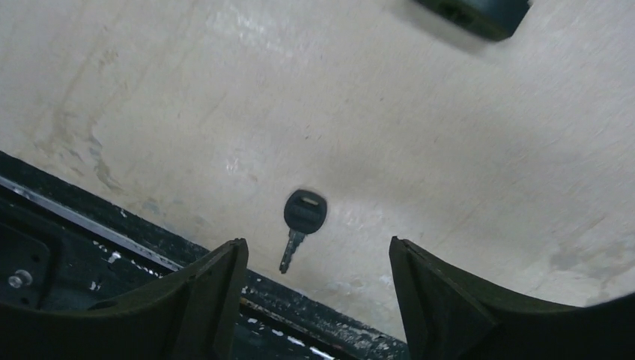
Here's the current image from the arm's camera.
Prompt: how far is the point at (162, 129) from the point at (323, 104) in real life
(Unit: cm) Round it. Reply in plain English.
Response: A straight line from the point at (323, 104) to the point at (162, 129) would be 10 centimetres long.

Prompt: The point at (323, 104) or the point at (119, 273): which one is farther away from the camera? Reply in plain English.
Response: Of the point at (323, 104) and the point at (119, 273), the one with the larger depth is the point at (119, 273).

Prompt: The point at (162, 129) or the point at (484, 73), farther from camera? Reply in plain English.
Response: From the camera's viewpoint, the farther of the point at (162, 129) and the point at (484, 73) is the point at (162, 129).

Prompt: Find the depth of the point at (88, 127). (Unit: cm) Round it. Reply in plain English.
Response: The camera's distance to the point at (88, 127) comes out to 21 centimetres.

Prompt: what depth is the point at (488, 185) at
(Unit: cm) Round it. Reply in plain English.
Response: The point at (488, 185) has a depth from the camera of 20 centimetres.

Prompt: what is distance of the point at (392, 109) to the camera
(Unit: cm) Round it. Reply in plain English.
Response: The point at (392, 109) is at a depth of 19 centimetres.

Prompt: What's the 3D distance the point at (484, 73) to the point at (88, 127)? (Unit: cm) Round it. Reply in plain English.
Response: The distance separating the point at (484, 73) and the point at (88, 127) is roughly 25 centimetres.

